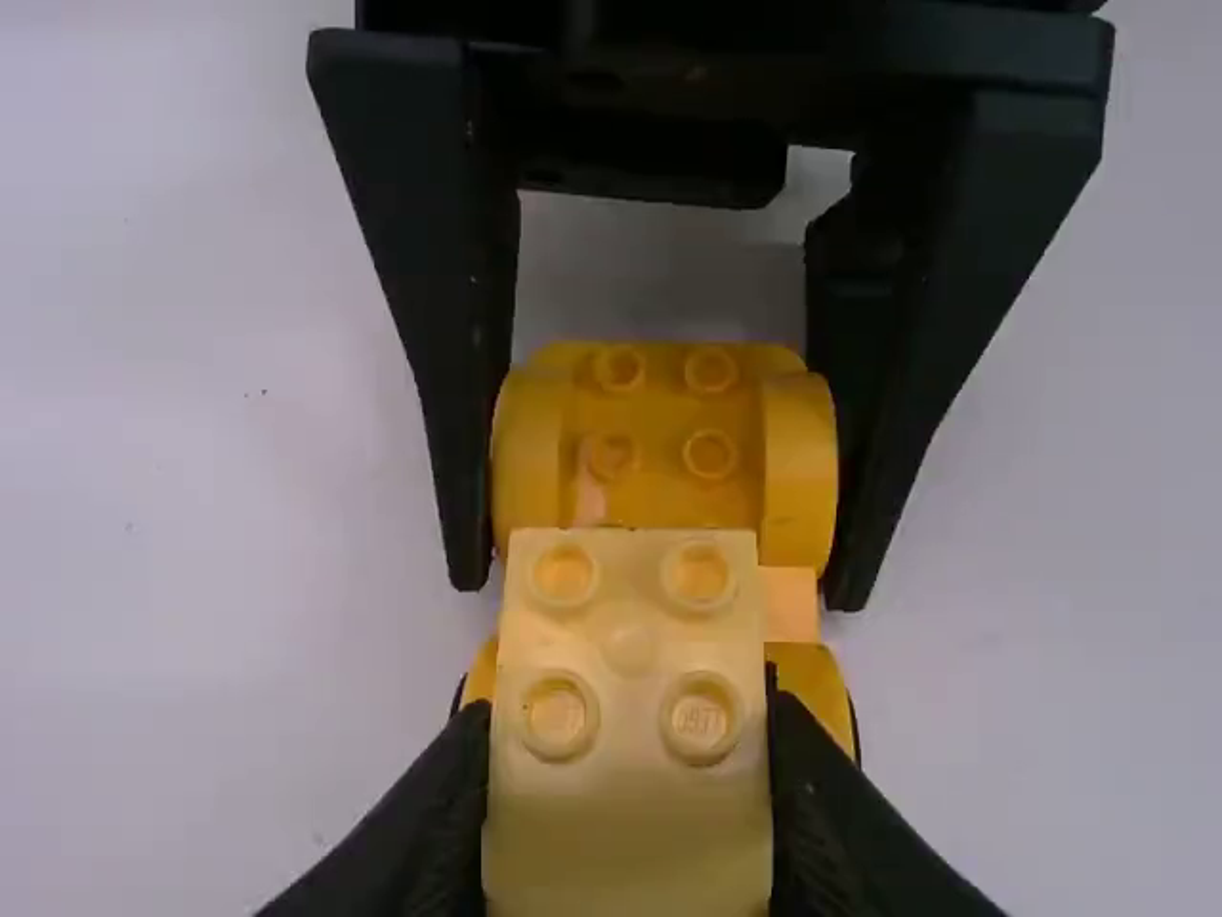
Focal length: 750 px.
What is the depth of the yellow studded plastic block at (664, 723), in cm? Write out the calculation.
Actual size ~ 3.1 cm
Edge pixels: (493, 723), (764, 723)
Apparent size = 764 - 493 = 271 px
Distance from the camera = focal length * actual size / apparent size = 750 * 3.1 / 271 = 8.6 cm
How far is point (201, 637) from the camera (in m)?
0.144
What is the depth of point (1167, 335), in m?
0.157
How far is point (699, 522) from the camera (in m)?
0.123
